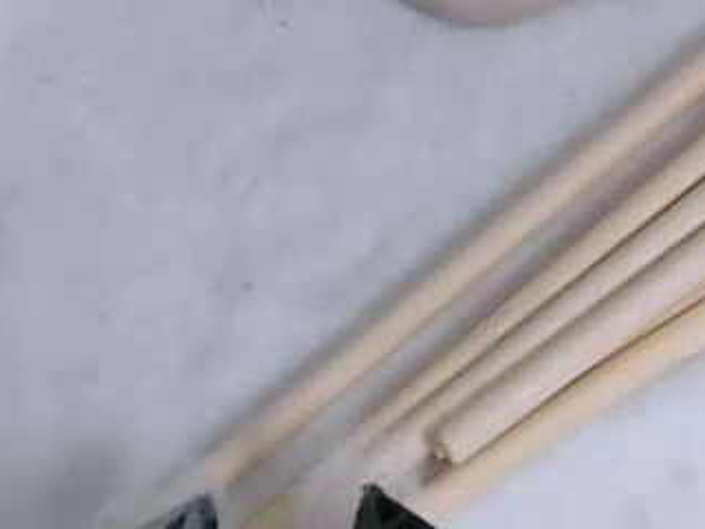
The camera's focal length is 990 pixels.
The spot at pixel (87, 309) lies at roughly 15.8 centimeters from the camera.
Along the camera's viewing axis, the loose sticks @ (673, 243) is 15.3 centimeters out.
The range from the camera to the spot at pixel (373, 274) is 15.6 centimeters.
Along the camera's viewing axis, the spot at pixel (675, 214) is 15.4 centimeters out.
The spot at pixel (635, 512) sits 14.5 centimeters from the camera.
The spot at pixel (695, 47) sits 16.3 centimeters from the camera.
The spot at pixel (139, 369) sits 15.5 centimeters from the camera.
